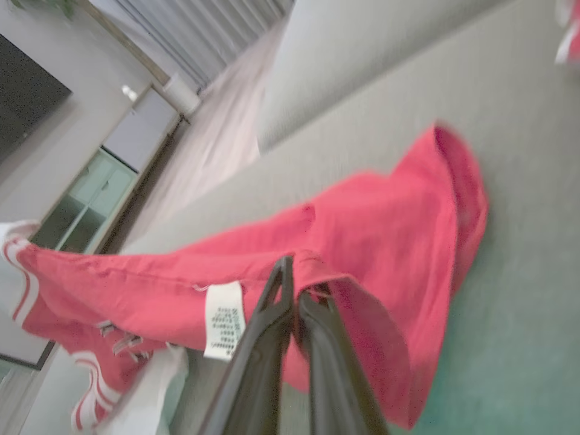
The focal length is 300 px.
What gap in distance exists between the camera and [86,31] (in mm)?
2836

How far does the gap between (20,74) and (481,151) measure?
119.22 inches

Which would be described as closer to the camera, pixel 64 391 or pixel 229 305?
pixel 229 305

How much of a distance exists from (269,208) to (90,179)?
224.1 cm

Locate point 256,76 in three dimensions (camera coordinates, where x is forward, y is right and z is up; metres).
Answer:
(2.374, -0.257, 1.081)

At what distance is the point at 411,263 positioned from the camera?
0.471 ft

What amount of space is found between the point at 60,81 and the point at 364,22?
2.795 meters

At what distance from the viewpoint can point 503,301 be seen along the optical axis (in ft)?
0.414

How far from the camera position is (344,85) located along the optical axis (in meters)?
0.474

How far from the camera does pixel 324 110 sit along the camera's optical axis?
0.496m

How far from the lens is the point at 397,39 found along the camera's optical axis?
0.429m

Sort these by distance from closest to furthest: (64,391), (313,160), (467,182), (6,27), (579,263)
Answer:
(579,263)
(467,182)
(313,160)
(64,391)
(6,27)

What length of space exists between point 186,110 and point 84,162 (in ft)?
4.430

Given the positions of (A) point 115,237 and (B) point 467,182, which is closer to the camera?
(B) point 467,182

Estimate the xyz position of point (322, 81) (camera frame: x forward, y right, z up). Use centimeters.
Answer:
(50.4, 5.3, 22.2)

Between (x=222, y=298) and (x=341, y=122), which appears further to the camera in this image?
(x=341, y=122)

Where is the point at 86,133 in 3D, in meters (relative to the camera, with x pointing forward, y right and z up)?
(2.453, -1.651, 0.679)

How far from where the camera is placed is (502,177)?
160 millimetres

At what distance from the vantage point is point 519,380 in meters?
0.108

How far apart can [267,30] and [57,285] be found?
11.956 ft

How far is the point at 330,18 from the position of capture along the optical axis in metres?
0.613

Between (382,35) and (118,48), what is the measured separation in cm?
339.1

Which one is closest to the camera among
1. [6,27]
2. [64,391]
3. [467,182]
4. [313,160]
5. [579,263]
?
[579,263]
